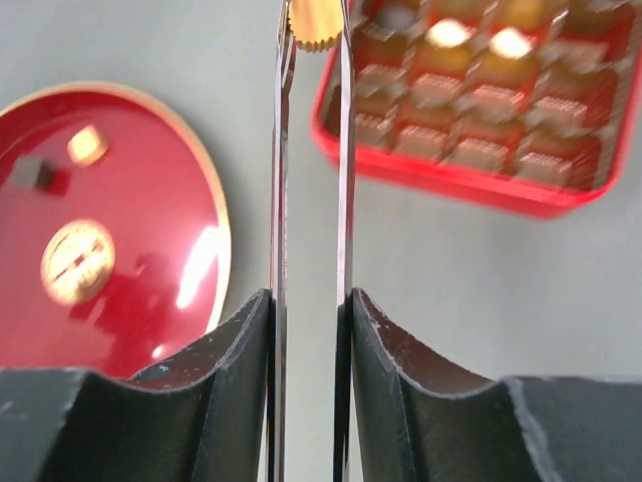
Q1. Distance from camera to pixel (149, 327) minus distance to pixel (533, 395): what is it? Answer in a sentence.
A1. Along the depth axis, pixel (149, 327) lies beyond pixel (533, 395) by 11.2 in.

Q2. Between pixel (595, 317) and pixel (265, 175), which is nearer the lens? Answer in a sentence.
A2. Of pixel (265, 175) and pixel (595, 317), the one in front from the camera's view is pixel (595, 317).

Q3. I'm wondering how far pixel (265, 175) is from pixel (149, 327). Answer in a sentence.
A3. Between pixel (149, 327) and pixel (265, 175), the distance is 6.1 in.

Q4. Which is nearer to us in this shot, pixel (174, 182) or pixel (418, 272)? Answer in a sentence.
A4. In the depth comparison of pixel (174, 182) and pixel (418, 272), the closer one is pixel (418, 272).

